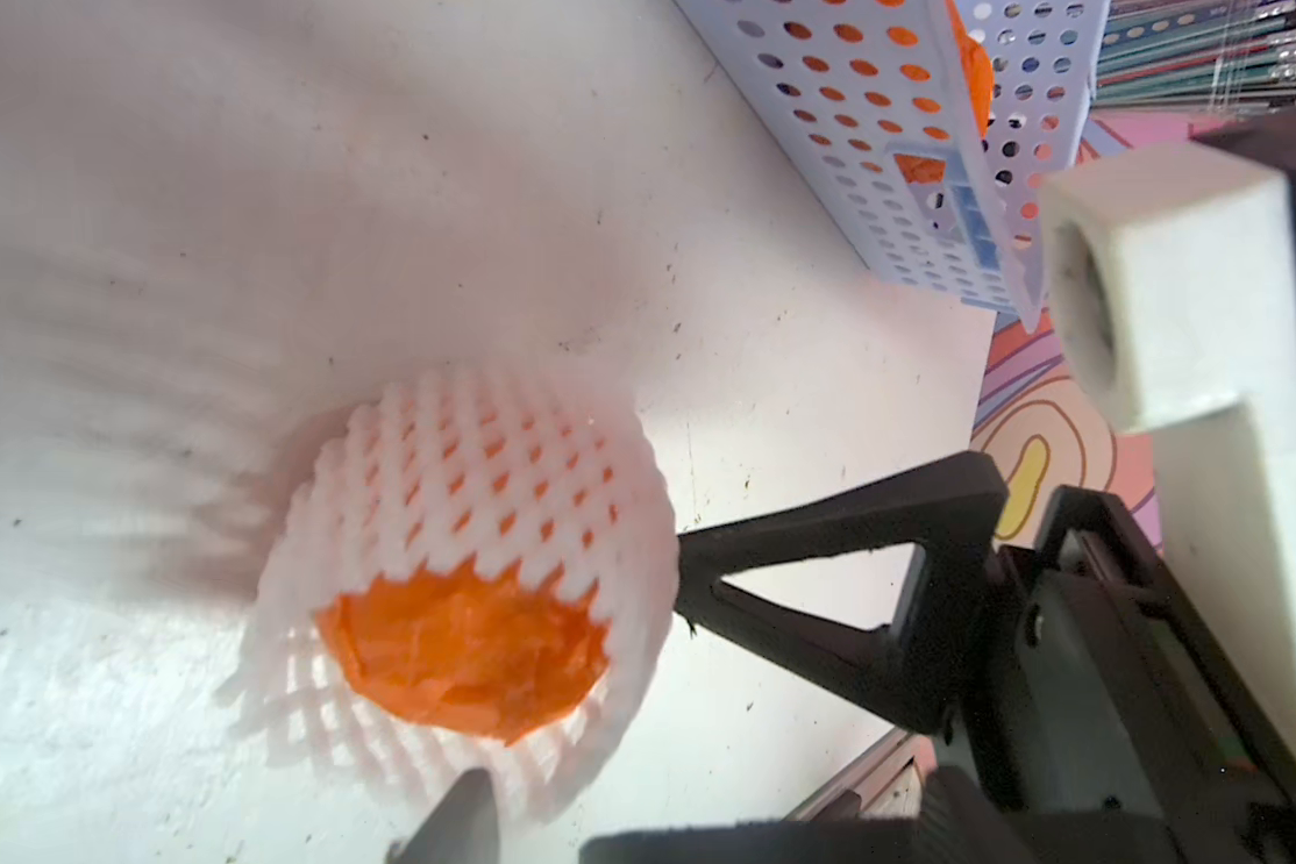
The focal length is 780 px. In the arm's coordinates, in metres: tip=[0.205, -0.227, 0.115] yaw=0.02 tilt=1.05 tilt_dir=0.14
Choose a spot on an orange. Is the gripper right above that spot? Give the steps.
Orange: at (477, 657)
Going straight down, the gripper lands at: (357, 629)
Gap right in the image ≈ 0.010 m
Gap up in the image ≈ -0.006 m
Image right, in the arm's axes = (cos(yaw), sin(yaw)) = (cos(0.02), sin(0.02)) = (1.000, 0.020)
Image up, in the arm's axes = (-sin(yaw), cos(yaw)) = (-0.020, 1.000)
Move = gap right × image right + gap up × image up = 0.010 × (1.000, 0.020) + (-0.006) × (-0.020, 1.000) = (0.010, -0.006) m
New position = tip + move = (0.205, -0.227) + (0.010, -0.006) = (0.215, -0.233) m
Length of the move = √(0.010² + (-0.006)²) = 0.012 m
Lined up (within 0.02 m)? 0.012 < 0.02, so yes
